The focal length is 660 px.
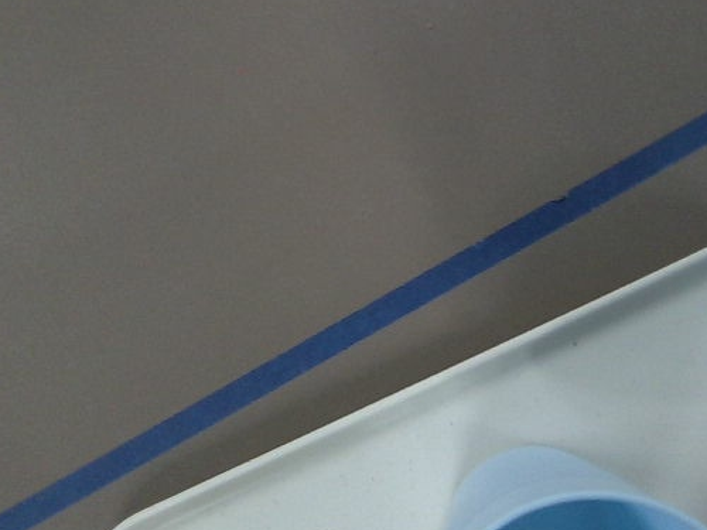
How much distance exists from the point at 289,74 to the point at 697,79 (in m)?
0.144

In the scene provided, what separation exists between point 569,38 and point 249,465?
0.608 ft

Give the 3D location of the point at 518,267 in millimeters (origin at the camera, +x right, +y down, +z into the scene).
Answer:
(57, 1, 227)

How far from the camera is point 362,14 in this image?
0.236 m

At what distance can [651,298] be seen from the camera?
21.9 cm

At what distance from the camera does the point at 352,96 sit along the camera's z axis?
236 millimetres

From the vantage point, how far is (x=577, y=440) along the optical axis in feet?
0.723

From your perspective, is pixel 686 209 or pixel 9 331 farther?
pixel 9 331

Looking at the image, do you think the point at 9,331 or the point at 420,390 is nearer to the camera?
the point at 420,390

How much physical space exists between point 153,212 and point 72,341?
0.180 feet

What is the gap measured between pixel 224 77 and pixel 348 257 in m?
0.081

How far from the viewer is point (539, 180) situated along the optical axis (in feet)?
0.748

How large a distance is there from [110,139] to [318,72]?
80mm

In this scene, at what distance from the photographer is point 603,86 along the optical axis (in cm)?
22.7

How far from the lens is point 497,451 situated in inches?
8.77

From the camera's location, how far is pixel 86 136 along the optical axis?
0.245m

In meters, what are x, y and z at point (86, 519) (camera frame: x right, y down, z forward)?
(-0.095, 0.090, 0.238)

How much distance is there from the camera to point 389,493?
0.226 metres

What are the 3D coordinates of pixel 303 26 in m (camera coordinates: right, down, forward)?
(-0.018, -0.087, 0.238)

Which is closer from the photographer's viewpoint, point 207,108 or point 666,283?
point 666,283

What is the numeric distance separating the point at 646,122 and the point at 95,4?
0.206m
